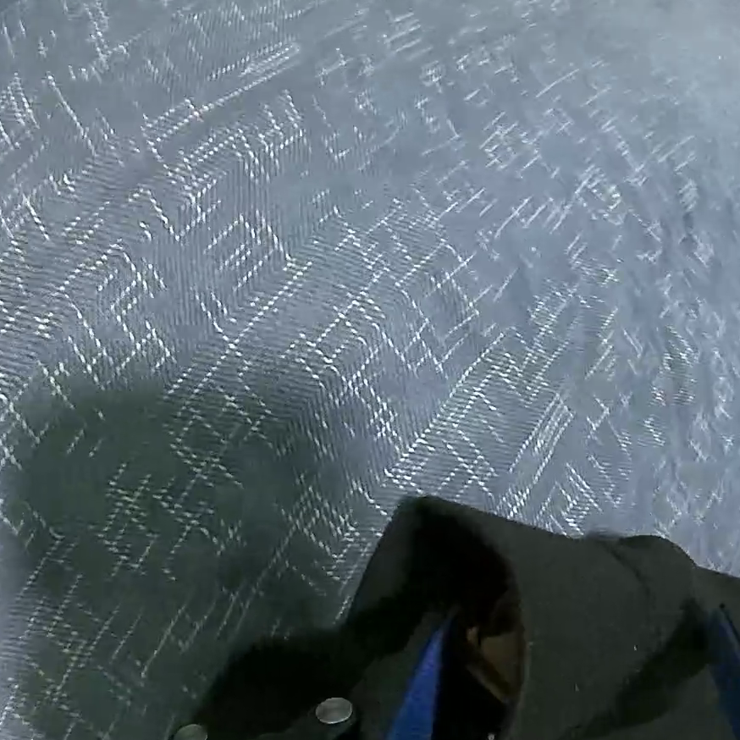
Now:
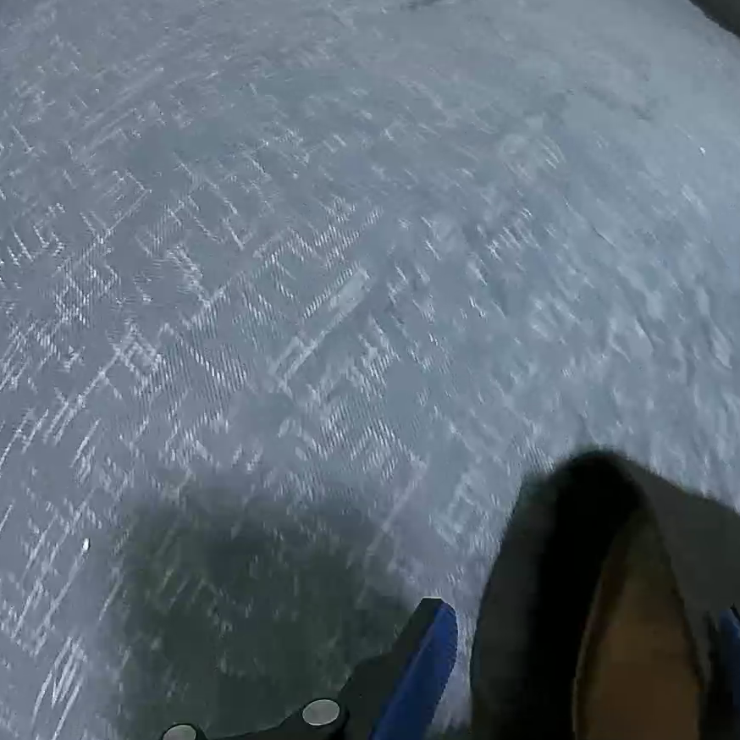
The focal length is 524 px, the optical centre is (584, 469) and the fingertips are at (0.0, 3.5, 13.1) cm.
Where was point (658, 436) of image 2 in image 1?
[614, 314]
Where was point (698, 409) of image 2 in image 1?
[665, 300]
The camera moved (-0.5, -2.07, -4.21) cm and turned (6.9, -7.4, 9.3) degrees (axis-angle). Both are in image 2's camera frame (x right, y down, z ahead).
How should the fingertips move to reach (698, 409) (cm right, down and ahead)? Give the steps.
In image 1: (665, 300)
Lens distortion: too large to triangulate
Estimated depth ≈ 24.1 cm
Right of the camera = (x - centre x) * depth / focal length = (698 - 584) * 24.1 / 524 = 5.2 cm
Down from the camera = (y - centre y) * depth / focal length = (409 - 469) * 24.1 / 524 = -2.8 cm
Offset = (right, down, depth) - fingertips = (5.2, -2.8, 24.1) - (0.0, 3.5, 13.1) = (5.2, -6.3, 11.0) cm
Between the fingers? no
